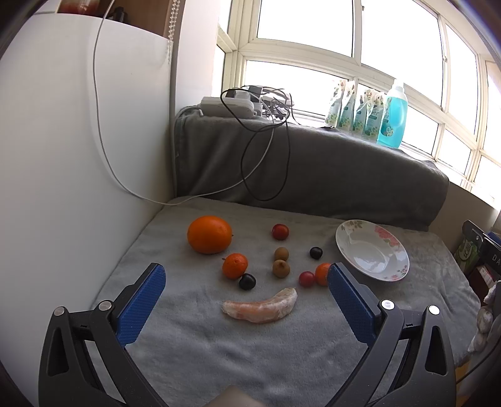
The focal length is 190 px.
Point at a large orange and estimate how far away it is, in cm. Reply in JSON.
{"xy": [209, 234], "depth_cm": 29.8}
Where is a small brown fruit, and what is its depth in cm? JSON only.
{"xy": [281, 267], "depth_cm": 28.3}
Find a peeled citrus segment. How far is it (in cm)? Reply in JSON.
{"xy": [270, 310], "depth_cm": 21.5}
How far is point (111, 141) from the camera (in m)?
0.225
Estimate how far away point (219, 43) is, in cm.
64.7
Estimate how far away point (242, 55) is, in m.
0.855
